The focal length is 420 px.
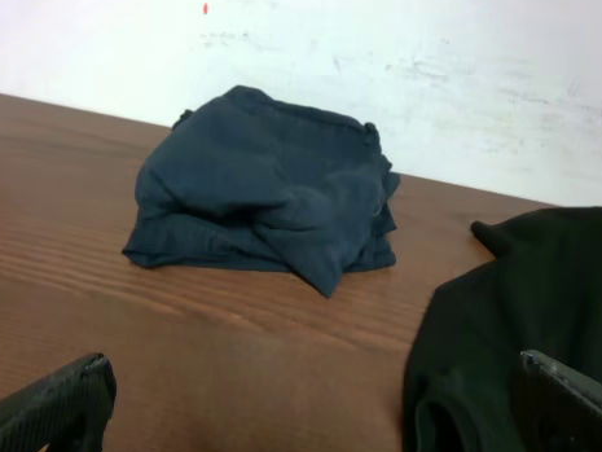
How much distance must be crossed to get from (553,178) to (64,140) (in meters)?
0.66

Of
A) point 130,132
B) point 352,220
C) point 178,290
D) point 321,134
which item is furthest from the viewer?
point 130,132

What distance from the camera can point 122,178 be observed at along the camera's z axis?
473 mm

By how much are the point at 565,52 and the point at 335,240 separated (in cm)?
39.9

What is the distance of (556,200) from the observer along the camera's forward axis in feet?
1.98

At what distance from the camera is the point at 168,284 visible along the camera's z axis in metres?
0.34

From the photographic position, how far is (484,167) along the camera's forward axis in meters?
0.59

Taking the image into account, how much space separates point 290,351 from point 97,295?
5.97 inches

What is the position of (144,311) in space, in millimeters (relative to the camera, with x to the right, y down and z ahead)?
(-116, 63, 315)

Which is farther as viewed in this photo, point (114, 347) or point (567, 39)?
point (567, 39)

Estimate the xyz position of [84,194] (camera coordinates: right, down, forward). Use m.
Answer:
(-0.219, -0.032, 0.431)

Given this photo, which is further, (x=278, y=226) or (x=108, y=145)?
(x=108, y=145)

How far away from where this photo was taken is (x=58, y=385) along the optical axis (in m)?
0.08

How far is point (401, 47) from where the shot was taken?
522 mm

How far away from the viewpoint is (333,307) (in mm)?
351

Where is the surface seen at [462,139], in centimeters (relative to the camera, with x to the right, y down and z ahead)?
(22.4, -12.0, 57.3)

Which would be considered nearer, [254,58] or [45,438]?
[45,438]

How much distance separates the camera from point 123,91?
59.4cm

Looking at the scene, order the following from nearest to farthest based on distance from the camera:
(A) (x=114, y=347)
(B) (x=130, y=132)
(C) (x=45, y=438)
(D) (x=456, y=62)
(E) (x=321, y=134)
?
(C) (x=45, y=438)
(A) (x=114, y=347)
(E) (x=321, y=134)
(D) (x=456, y=62)
(B) (x=130, y=132)

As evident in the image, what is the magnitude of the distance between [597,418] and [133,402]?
0.25 metres

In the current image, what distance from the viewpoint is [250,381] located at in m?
0.28

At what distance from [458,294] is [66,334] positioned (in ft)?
1.05

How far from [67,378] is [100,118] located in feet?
1.98
